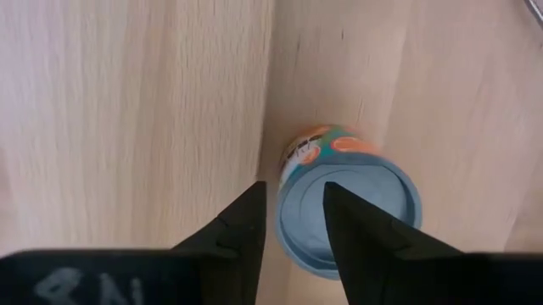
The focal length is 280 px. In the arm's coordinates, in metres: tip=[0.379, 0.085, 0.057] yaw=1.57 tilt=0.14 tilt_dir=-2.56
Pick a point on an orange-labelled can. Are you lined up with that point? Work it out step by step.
Orange-labelled can: at (307, 208)
Where the gripper would land: (297, 187)
Gap right in the picture ≈ 0.005 m
Gap up in the picture ≈ -0.011 m
Picture right, in the arm's axes = (cos(yaw), sin(yaw)) = (cos(1.57), sin(1.57)) = (0.001, 1.000)
Picture up, in the arm's axes = (-sin(yaw), cos(yaw)) = (-1.000, 0.001)
Move = gap right × picture right + gap up × picture up = 0.005 × (0.001, 1.000) + (-0.011) × (-1.000, 0.001) = (0.011, 0.005) m
Target = tip + move = (0.379, 0.085) + (0.011, 0.005) = (0.390, 0.090) m
Distance to move = √(0.011² + 0.005²) = 0.012 m
Lined up (within 0.02 m)? 0.012 < 0.02, so yes
